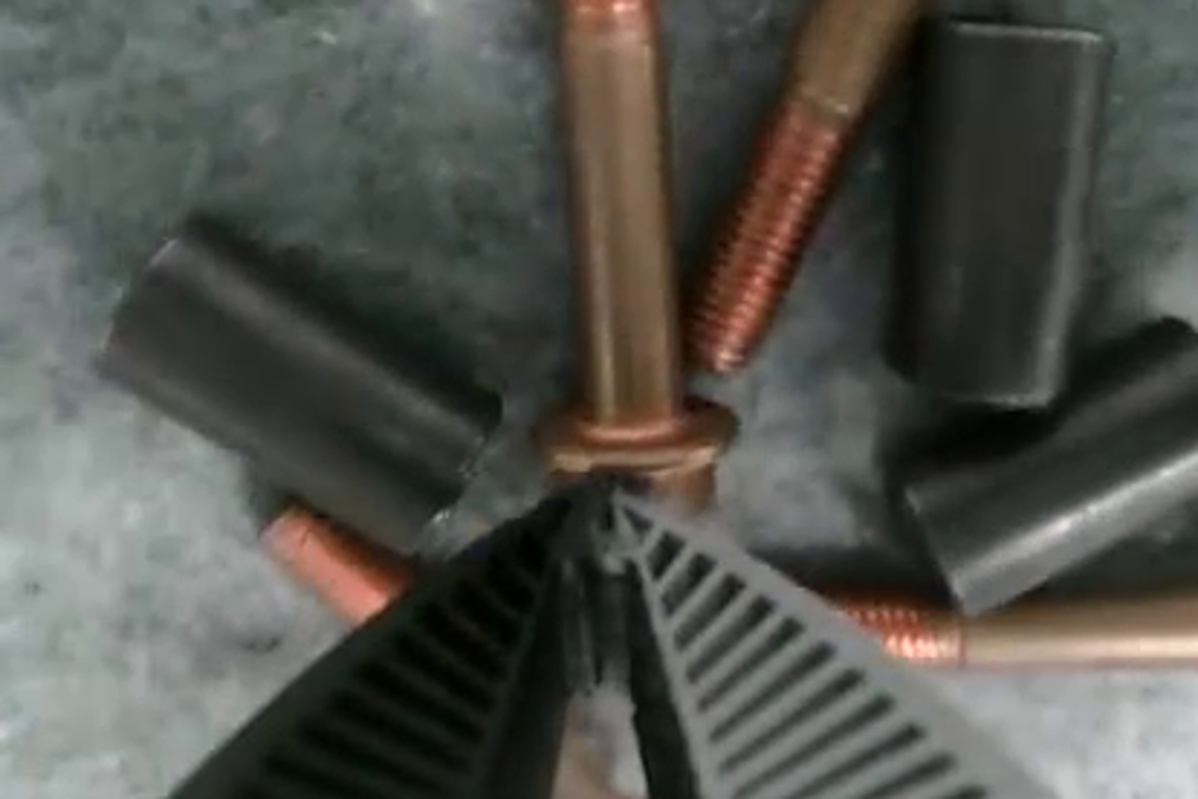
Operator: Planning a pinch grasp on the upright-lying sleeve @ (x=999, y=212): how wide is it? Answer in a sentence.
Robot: My estimate is 0.7 inches.
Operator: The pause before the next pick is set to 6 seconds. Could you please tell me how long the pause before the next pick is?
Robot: The pause before the next pick is 6 seconds.
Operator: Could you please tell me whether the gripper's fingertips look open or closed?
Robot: Closed, or nearly so
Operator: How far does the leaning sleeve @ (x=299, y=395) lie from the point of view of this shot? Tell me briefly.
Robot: About 4.9 inches.
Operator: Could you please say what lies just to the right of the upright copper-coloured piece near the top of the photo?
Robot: A threaded copper-coloured rod
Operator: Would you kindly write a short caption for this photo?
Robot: A ribbed two-finger gripper reaches in among copper-coloured bolts and dark sleeves on a mottled grey surface.
